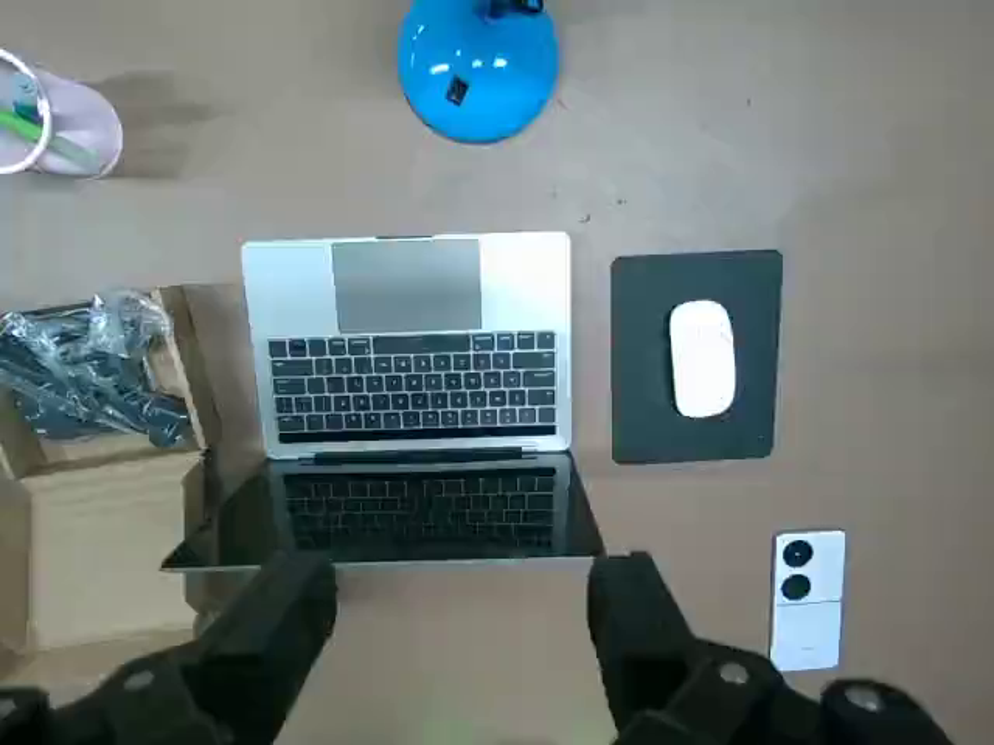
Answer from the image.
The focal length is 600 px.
1. With the camera looking straight north, which compass direction, west or east, leads from the blue desk lamp toward the white mouse? Return JSON.
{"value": "east"}
2. Starting at the blue desk lamp and applying the offset to the white mouse twice, on which side of the white mouse do you land, right or left? Return JSON.
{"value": "right"}
3. If a horizontal line sweeps down the photo from its top edge, which would it touch first, the white mouse or the blue desk lamp? Return JSON.
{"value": "the blue desk lamp"}
